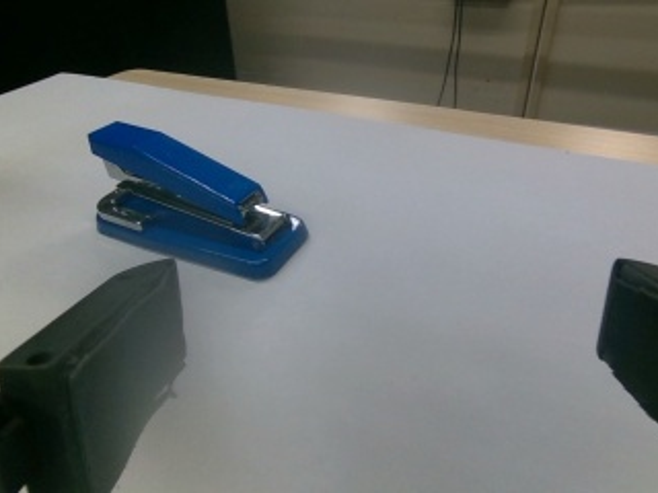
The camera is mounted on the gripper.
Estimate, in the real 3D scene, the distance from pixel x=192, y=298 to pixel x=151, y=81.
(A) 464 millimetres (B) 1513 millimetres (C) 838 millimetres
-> (A)
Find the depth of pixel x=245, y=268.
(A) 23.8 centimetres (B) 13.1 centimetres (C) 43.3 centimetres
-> (A)
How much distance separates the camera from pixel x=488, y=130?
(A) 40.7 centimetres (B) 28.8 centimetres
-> (A)
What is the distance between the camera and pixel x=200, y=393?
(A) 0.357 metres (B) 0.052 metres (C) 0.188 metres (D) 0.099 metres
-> (C)
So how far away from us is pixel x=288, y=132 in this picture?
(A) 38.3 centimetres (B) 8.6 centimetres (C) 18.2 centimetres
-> (A)
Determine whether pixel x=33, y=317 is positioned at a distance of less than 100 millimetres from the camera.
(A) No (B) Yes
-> (A)
